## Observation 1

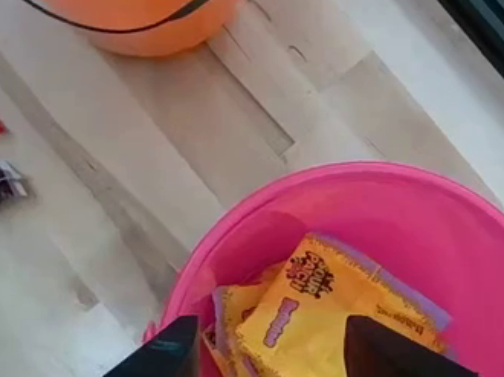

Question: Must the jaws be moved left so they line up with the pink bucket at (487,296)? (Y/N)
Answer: N

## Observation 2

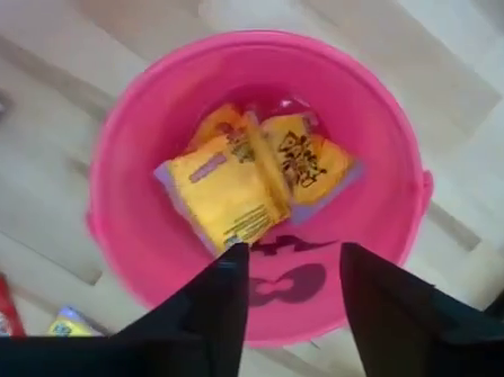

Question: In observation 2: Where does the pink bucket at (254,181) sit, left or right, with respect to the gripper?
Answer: left

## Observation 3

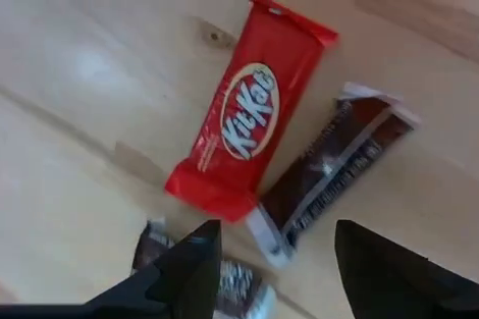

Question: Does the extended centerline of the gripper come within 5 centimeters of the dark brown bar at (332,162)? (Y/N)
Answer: Y

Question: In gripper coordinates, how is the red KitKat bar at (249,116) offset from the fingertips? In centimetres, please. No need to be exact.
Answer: left 1 centimeter, up 3 centimeters, forward 3 centimeters

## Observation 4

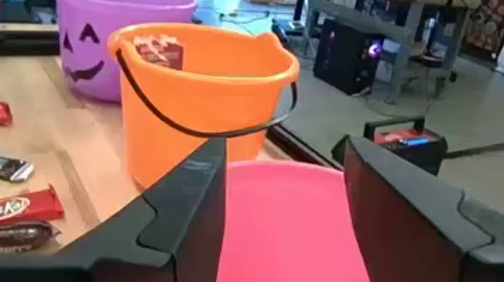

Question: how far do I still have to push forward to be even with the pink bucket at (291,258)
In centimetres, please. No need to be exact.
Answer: roughly 12 centimeters

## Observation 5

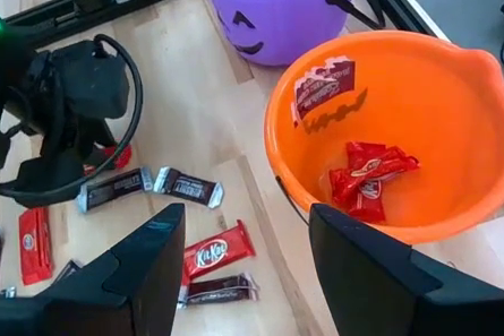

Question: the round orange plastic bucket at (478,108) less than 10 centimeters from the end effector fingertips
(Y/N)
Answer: N

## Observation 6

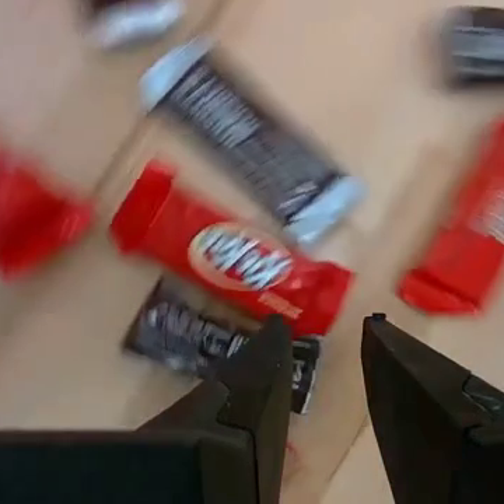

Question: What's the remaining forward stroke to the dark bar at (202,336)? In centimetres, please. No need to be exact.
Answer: roughly 5 centimeters

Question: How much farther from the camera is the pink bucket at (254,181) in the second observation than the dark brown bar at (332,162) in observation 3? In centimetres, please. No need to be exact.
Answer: 10 centimeters

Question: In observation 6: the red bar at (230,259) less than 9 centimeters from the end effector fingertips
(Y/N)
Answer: Y

